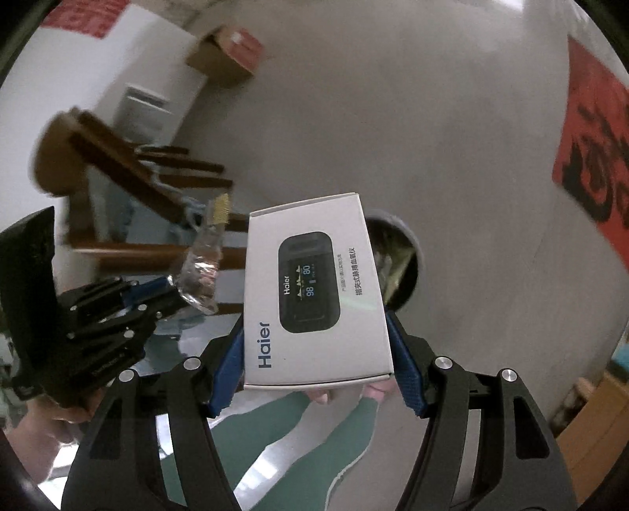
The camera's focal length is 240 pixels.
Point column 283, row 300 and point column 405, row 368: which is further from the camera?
Comparing how far point column 283, row 300 and point column 405, row 368 are from the camera, the farther is point column 283, row 300.
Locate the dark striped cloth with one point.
No dark striped cloth in view, so I can't say.
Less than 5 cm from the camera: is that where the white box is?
no
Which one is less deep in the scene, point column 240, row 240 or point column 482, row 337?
Weighing point column 240, row 240 against point column 482, row 337 for camera distance, the nearer is point column 482, row 337.
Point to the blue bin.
I don't see a blue bin.
